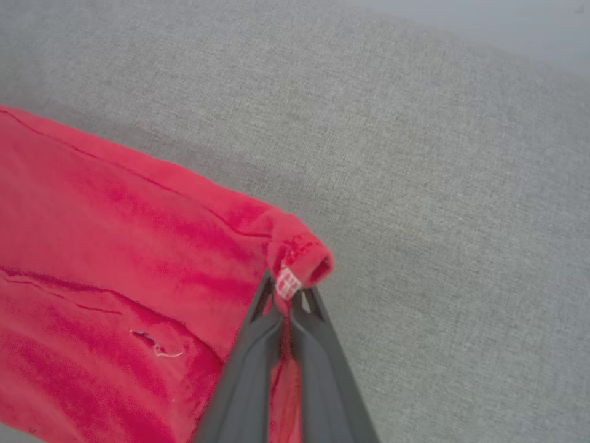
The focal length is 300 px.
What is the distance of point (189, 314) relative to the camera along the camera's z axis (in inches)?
7.08

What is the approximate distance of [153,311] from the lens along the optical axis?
0.186 meters

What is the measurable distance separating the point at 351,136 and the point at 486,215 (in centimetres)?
10.5

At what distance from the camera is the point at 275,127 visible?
0.218 meters

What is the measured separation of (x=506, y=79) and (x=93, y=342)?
0.352 meters

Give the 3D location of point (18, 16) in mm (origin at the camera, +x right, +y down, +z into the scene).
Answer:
(-254, -189, 249)

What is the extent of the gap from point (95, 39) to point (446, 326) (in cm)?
34.4

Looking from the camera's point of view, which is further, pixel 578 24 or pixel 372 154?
pixel 578 24

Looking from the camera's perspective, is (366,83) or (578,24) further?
(578,24)

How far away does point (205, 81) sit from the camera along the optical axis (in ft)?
0.745

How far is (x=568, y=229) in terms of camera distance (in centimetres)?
21.0

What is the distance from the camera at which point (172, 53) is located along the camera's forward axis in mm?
235

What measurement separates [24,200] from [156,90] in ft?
0.403

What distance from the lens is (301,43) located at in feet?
0.787

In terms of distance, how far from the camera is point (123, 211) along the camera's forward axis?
7.46 inches

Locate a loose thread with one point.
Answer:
(157,345)

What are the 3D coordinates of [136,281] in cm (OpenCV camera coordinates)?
(-10.1, 3.8, 18.6)

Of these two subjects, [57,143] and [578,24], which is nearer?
[57,143]
